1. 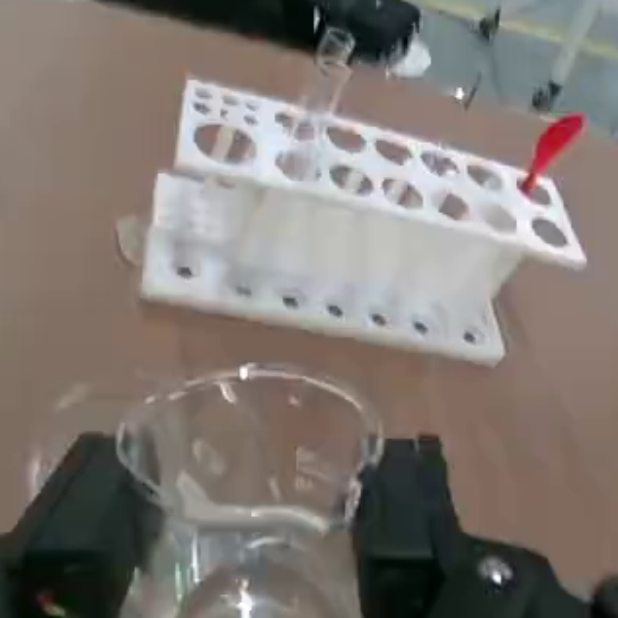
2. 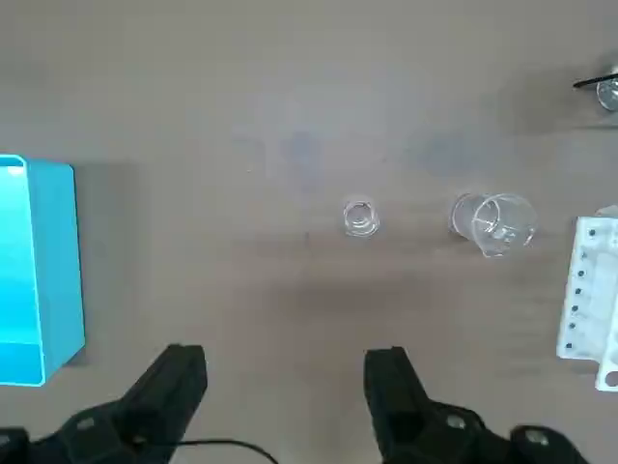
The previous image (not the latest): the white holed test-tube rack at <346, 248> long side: 0.218 m
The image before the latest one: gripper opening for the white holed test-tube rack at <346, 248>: 0.119 m
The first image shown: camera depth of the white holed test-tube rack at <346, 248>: 0.426 m
